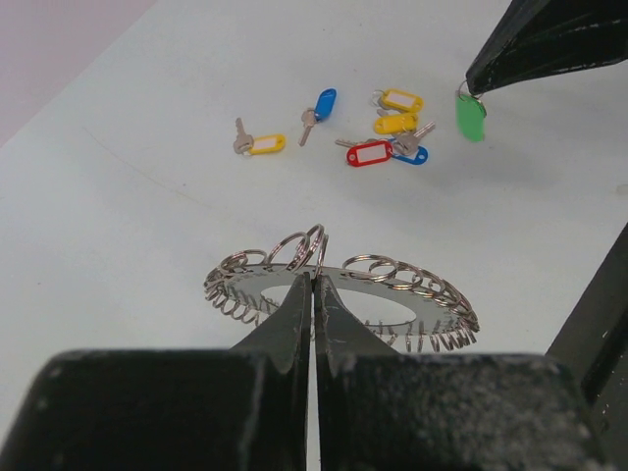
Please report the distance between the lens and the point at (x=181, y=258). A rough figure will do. 412 millimeters.
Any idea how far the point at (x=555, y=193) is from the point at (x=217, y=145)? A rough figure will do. 369 millimeters.
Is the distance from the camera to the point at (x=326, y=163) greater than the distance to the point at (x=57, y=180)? No.
